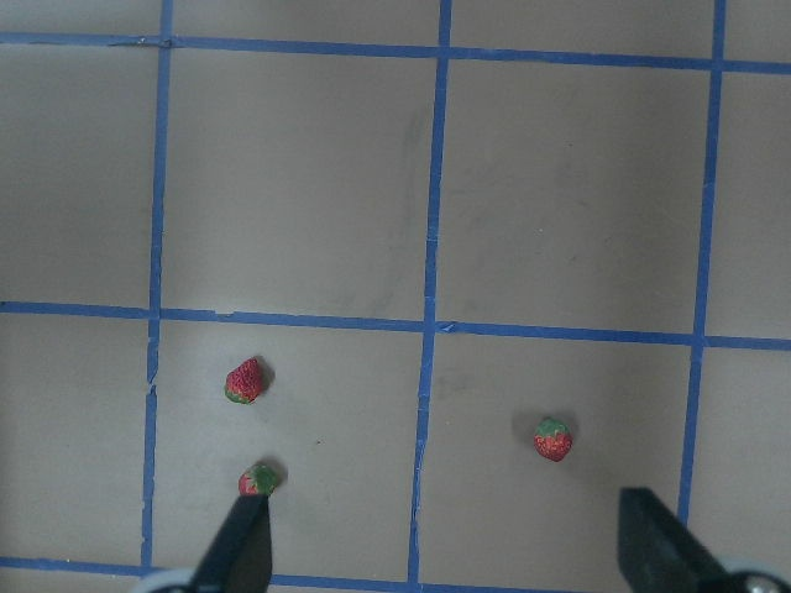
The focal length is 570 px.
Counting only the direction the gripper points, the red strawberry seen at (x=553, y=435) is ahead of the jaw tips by 31.4 cm.
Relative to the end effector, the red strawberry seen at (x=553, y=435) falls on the right.
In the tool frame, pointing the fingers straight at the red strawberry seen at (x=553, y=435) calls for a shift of 11.5 cm to the right and 9.0 cm down.
